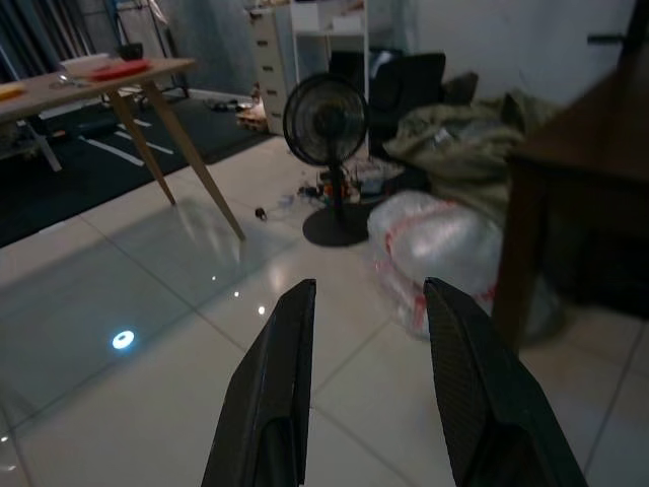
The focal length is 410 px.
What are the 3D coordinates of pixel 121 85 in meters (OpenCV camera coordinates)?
(-0.575, -0.435, 1.164)

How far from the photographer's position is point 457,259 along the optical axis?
3.332 ft

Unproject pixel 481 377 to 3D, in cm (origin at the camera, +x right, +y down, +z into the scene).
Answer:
(2.7, 2.4, 7.3)

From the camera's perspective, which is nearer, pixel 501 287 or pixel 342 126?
pixel 501 287

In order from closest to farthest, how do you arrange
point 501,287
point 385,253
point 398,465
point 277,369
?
point 277,369 → point 501,287 → point 398,465 → point 385,253

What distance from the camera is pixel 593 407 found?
0.888 metres

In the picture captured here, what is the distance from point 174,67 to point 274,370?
4.459 ft

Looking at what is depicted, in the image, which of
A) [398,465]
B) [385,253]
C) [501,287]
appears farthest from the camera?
[385,253]

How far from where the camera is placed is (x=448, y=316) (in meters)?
0.091

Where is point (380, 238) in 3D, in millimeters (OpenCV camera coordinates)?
(159, -4, 1202)

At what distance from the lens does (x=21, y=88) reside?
1.241 m

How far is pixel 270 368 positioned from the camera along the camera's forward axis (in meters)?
0.074

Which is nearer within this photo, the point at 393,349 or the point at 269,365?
the point at 269,365

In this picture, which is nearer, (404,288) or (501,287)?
(501,287)

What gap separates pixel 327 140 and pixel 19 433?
1.190 metres

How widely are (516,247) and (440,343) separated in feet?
1.443

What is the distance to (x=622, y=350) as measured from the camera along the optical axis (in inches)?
38.94

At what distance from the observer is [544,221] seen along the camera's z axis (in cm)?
45.4

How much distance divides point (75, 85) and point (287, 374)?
142.5 centimetres

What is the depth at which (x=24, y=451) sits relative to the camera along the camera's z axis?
990 mm

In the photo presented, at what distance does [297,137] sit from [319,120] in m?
0.097

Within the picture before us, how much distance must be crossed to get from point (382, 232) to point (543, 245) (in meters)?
0.711

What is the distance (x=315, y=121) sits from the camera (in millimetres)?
1414
